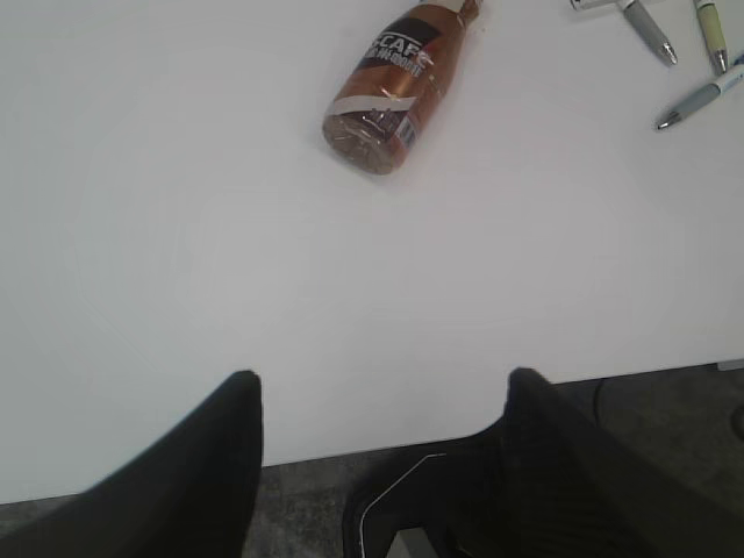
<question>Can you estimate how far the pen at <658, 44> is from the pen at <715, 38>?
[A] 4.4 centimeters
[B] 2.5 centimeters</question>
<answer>[A] 4.4 centimeters</answer>
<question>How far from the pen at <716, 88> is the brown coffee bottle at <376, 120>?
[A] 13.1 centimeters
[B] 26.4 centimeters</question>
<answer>[B] 26.4 centimeters</answer>
